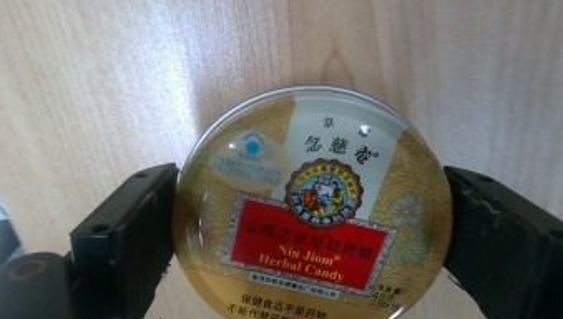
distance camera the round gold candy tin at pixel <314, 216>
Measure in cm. 8.0
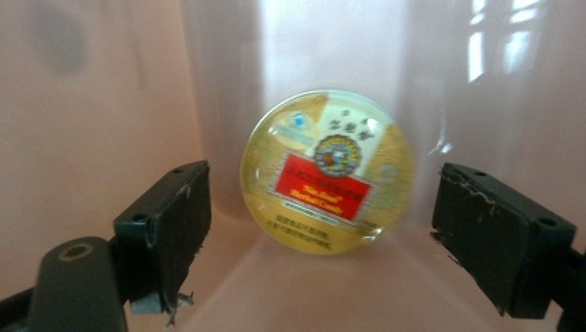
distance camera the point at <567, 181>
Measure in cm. 13.4
